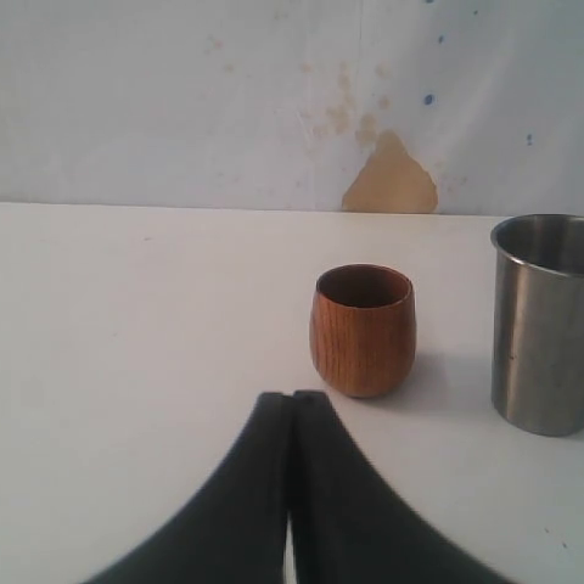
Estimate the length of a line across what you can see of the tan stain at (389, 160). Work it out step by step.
Real span ≈ 9.6 cm
Edges: (389, 130), (389, 212)
Apparent span = 212 − 130 = 82 px
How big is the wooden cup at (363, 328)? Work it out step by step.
Real span ≈ 9.8 cm
Edges: (363, 264), (363, 397)
Apparent span = 397 − 264 = 133 px
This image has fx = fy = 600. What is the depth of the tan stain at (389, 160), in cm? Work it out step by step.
Depth = focal length × real span ÷ apparent span = 600 × 9.6 ÷ 82 = 70.2 cm
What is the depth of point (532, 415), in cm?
38.6
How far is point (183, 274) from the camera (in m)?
0.589
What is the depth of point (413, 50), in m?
0.611
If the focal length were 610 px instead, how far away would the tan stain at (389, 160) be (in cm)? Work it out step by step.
Depth = focal length × real span ÷ apparent span = 610 × 9.6 ÷ 82 = 71.4 cm
